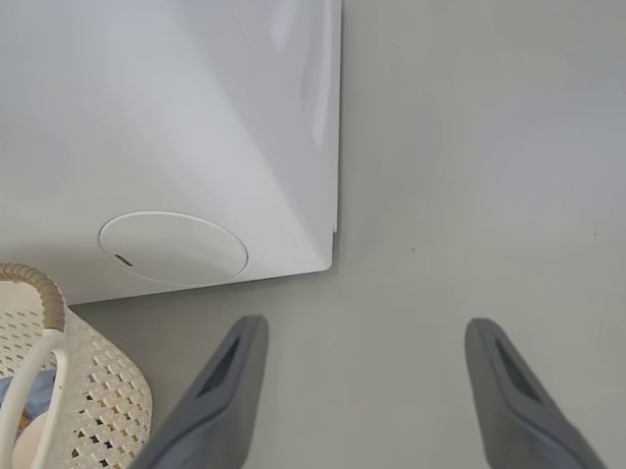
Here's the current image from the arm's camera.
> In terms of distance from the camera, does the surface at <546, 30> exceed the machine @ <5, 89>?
Yes
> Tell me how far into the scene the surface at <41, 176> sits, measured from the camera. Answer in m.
0.302 metres
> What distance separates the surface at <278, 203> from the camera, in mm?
319 millimetres
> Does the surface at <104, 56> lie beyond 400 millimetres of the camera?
No
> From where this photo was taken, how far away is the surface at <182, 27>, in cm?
21.5 centimetres
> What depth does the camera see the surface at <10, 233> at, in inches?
14.0 inches
